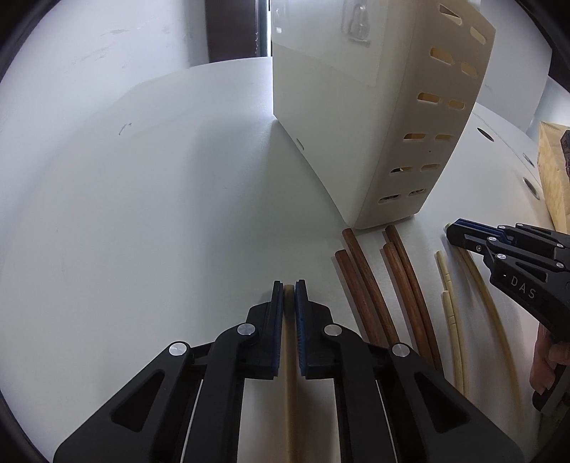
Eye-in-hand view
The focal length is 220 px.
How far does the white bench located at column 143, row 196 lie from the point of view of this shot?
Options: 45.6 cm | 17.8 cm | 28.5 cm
17.8 cm
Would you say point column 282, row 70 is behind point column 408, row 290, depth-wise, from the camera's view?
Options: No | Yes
Yes
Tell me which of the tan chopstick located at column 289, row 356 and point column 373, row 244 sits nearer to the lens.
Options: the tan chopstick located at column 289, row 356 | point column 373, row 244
the tan chopstick located at column 289, row 356
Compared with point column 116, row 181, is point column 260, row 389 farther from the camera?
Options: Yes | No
No
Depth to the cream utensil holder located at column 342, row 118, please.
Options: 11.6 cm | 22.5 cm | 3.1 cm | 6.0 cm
11.6 cm
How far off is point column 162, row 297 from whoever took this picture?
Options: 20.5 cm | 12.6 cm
12.6 cm
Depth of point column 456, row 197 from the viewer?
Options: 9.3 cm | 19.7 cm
19.7 cm
